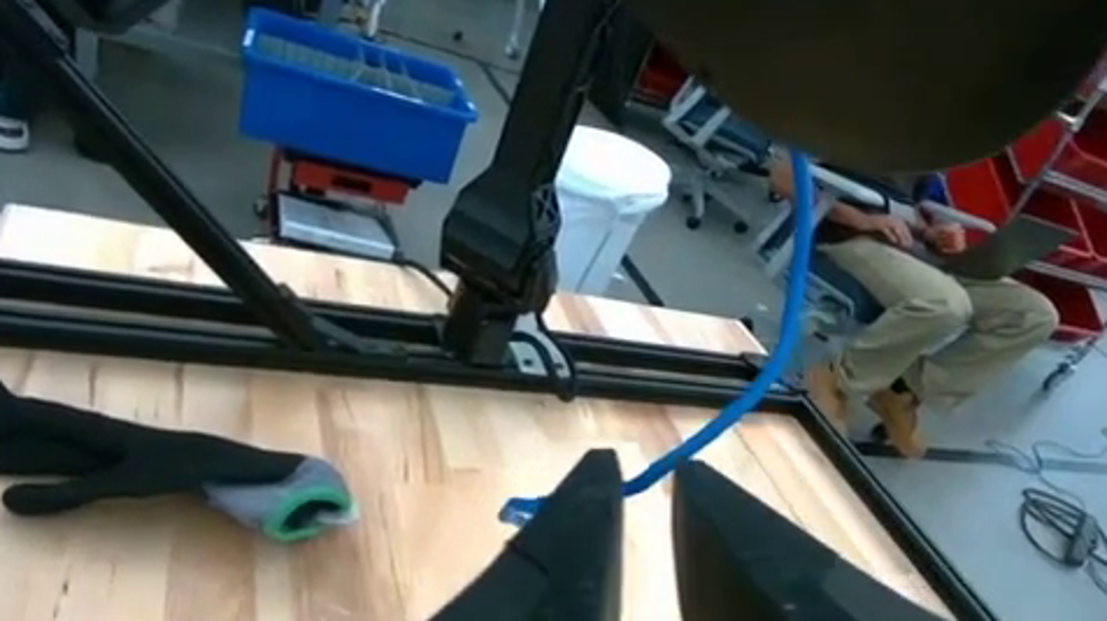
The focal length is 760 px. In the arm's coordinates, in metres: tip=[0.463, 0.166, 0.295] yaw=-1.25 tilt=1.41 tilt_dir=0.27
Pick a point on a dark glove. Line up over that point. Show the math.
Dark glove: at (29, 436)
Going straight down, the gripper lands at: (650, 484)
Error right in the picture ≈ -0.246 m
Error up in the picture ≈ 0.243 m
Picture right, in the arm's axes = (cos(yaw), sin(yaw)) = (cos(-1.25), sin(-1.25)) = (0.315, -0.949)
Picture up, in the arm's axes = (-sin(yaw), cos(yaw)) = (0.949, 0.315)
Move = error right × picture right + error up × picture up = -0.246 × (0.315, -0.949) + 0.243 × (0.949, 0.315) = (0.153, 0.310) m
New position = tip + move = (0.463, 0.166) + (0.153, 0.310) = (0.616, 0.476) m
Length of the move = √(0.153² + 0.310²) = 0.346 m
Lined up before moving (within 0.02 m)? 0.346 ≥ 0.02, so no
